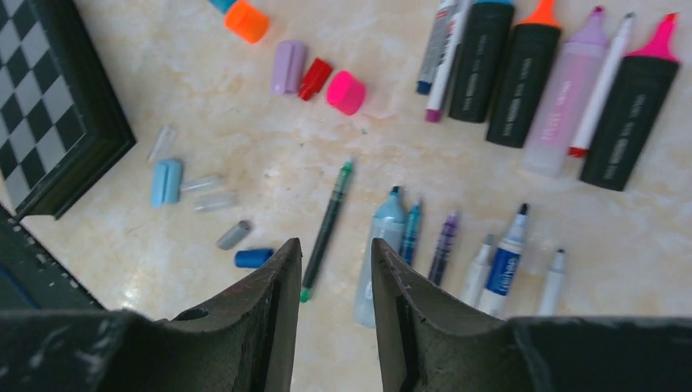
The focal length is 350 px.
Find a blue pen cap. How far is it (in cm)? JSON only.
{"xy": [166, 180], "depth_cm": 32.5}
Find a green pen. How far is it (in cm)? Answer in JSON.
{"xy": [344, 175], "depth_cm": 26.6}
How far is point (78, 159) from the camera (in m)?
0.341
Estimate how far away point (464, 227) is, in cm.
24.1
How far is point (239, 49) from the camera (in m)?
0.312
